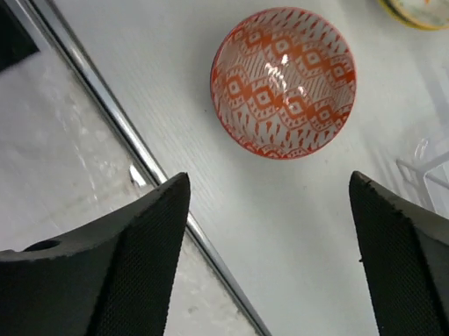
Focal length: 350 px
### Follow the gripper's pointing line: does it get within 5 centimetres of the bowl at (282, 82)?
no

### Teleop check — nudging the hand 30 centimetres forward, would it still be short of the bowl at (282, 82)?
no

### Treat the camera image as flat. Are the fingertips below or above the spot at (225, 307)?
above

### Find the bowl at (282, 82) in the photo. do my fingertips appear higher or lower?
lower

